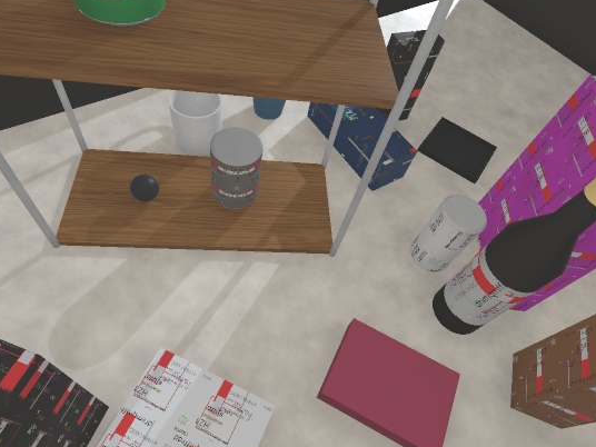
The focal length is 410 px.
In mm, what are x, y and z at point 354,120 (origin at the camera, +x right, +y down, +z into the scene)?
(98, -180, 712)

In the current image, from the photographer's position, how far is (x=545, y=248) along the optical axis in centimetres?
42.5

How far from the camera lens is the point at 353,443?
49.5cm

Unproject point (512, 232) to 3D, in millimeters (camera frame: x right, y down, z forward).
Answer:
(239, 10, 456)

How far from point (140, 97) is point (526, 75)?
899 mm

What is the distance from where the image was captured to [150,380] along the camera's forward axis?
46.8 centimetres

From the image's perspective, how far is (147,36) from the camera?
0.386 m

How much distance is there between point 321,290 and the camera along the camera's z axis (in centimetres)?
60.0

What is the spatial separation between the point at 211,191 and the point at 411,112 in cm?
46.6

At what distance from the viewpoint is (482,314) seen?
1.748ft

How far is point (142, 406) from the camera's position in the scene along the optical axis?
0.453 metres

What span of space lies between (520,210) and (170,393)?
528 mm

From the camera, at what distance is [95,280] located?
55.7 centimetres

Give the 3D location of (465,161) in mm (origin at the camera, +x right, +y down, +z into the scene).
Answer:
(325, -121, 795)

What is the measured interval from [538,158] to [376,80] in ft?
1.016

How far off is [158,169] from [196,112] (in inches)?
5.30

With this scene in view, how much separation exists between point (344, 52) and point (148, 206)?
374 millimetres

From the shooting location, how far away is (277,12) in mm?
442
